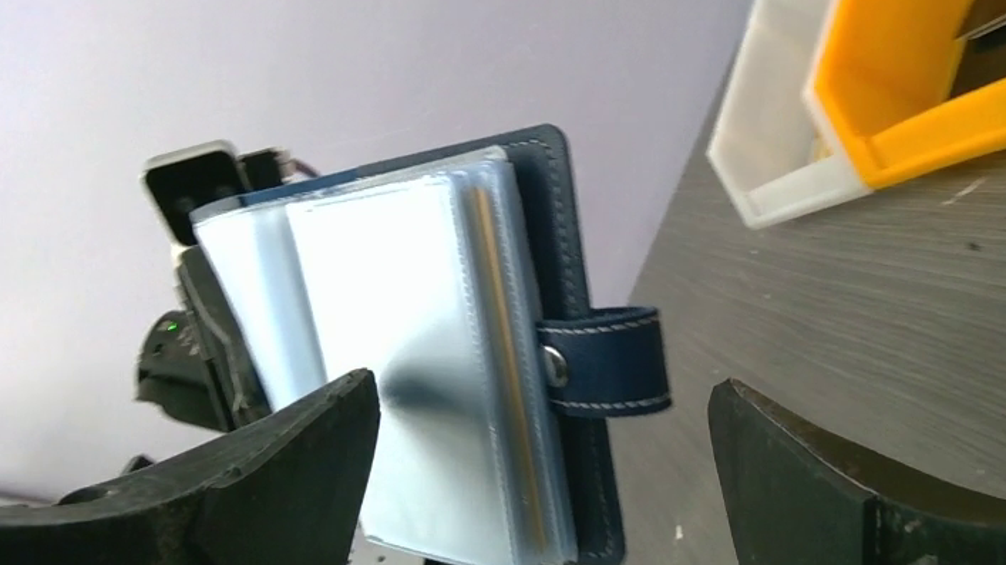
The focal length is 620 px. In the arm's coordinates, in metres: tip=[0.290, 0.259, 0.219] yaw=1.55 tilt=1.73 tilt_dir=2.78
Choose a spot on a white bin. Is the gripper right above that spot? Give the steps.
White bin: at (784, 180)
Spot straight below the gripper: (542, 386)
Offset right in the image ≈ 0.040 m
Offset up in the image ≈ 0.275 m
Image right, in the arm's axes = (cos(yaw), sin(yaw)) = (cos(1.55), sin(1.55)) = (0.021, 1.000)
Image up, in the arm's axes = (-sin(yaw), cos(yaw)) = (-1.000, 0.021)
Move = offset right × image right + offset up × image up = 0.040 × (0.021, 1.000) + 0.275 × (-1.000, 0.021) = (-0.274, 0.046) m
Goal = tip + move = (0.290, 0.259) + (-0.274, 0.046) = (0.016, 0.305) m
Distance to move = √((-0.274)² + 0.046²) = 0.278 m
Lined up (within 0.02 m)? 0.278 ≥ 0.02, so no
